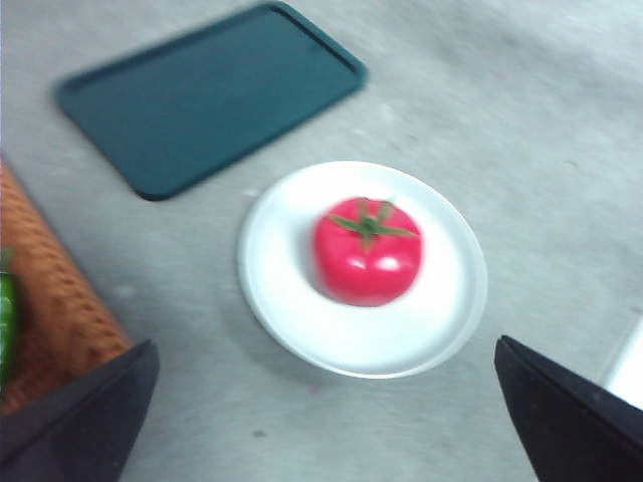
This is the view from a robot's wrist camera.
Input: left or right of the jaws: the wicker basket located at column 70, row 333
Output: left
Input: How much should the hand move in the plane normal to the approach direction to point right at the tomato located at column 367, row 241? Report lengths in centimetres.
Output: right by 2.4 cm, down by 3.4 cm
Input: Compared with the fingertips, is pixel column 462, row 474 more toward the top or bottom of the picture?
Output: bottom
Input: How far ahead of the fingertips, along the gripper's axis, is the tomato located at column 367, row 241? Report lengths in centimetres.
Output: 17.5 cm
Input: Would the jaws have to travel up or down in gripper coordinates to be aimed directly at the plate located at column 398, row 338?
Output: down
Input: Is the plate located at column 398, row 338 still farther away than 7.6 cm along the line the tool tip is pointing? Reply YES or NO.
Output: YES
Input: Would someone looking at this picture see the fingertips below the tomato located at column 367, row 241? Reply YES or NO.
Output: YES
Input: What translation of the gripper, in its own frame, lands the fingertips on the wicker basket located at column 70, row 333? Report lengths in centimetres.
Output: left by 14.4 cm, down by 6.6 cm, forward by 11.5 cm
